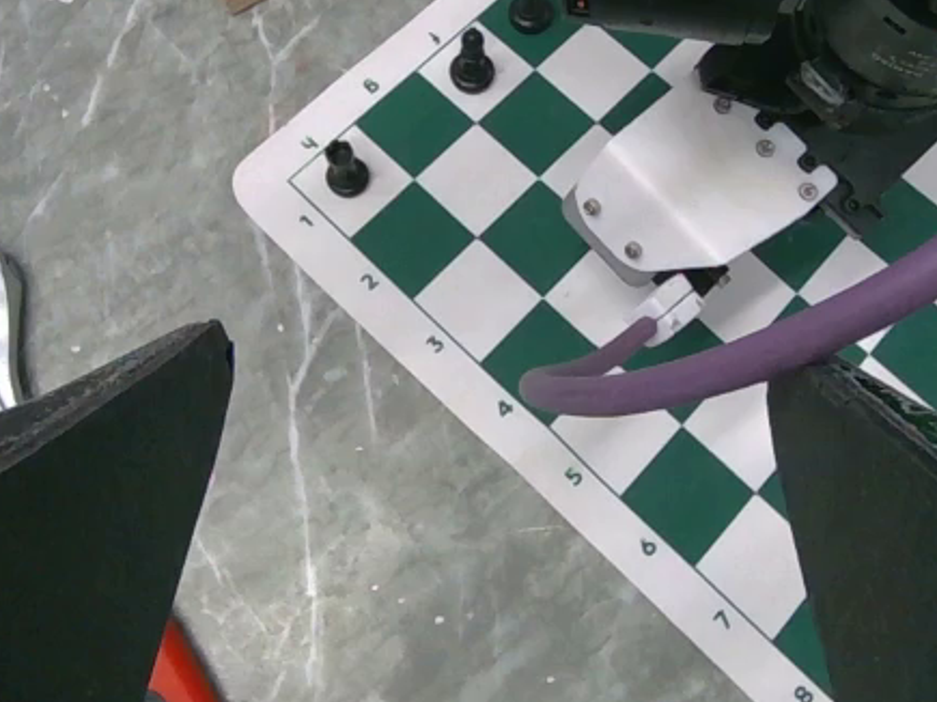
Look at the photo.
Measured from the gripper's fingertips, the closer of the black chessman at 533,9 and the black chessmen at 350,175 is the black chessmen.
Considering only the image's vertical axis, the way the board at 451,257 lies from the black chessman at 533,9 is down.
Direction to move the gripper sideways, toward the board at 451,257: left.
